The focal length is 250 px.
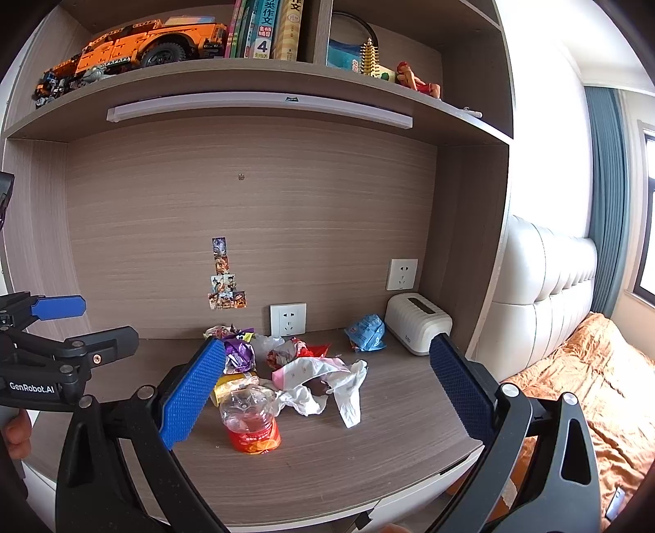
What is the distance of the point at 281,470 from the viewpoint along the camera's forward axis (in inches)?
10.52

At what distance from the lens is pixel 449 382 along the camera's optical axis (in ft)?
0.291

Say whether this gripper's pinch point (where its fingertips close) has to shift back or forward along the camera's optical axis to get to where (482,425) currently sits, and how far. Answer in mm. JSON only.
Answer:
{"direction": "back", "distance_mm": 69}

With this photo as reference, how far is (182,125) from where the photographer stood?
38.3 centimetres

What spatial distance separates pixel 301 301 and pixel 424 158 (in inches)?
18.70

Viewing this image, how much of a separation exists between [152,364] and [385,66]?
0.866 m

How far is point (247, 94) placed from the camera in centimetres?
27.9

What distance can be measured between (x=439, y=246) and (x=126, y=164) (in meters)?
0.763

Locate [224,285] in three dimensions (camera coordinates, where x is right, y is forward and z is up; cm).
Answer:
(-22.5, 52.4, -3.5)

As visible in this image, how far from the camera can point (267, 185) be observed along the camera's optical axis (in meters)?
0.483

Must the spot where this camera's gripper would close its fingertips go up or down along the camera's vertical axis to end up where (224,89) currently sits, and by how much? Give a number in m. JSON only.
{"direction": "up", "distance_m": 0.288}

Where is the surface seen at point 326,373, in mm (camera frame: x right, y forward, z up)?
(0, 414, -181)

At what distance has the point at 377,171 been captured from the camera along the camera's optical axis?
54.2 cm

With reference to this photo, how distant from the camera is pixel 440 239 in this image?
59.8 cm

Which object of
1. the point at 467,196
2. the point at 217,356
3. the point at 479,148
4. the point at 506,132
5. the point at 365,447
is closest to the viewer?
the point at 217,356

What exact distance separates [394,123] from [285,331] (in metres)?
0.505

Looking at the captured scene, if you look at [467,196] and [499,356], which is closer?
[467,196]

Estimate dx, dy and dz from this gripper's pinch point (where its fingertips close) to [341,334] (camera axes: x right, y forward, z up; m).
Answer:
(0.037, 0.498, -0.128)

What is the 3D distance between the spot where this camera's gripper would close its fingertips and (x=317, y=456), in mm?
293

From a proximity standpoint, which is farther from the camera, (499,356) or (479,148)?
(499,356)

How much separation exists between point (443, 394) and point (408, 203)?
0.450 metres

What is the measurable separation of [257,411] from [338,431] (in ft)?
0.479

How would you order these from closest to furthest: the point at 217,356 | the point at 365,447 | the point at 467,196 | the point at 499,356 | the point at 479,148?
the point at 217,356 < the point at 365,447 < the point at 479,148 < the point at 467,196 < the point at 499,356

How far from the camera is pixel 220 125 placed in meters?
0.410

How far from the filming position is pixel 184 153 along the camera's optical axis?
40.6 centimetres

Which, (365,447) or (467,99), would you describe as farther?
(467,99)

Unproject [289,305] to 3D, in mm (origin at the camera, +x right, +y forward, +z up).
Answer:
(-86, 578, -83)
